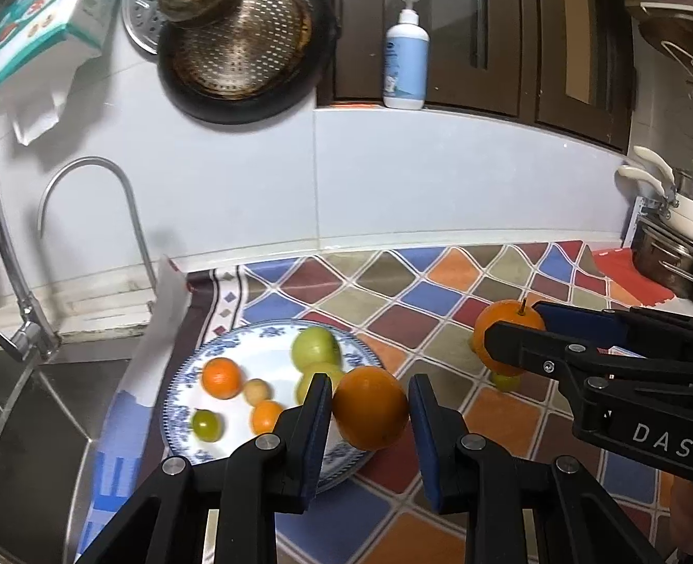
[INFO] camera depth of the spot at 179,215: 16.1 inches
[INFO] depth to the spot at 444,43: 16.1 inches
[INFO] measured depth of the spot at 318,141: 15.6 inches
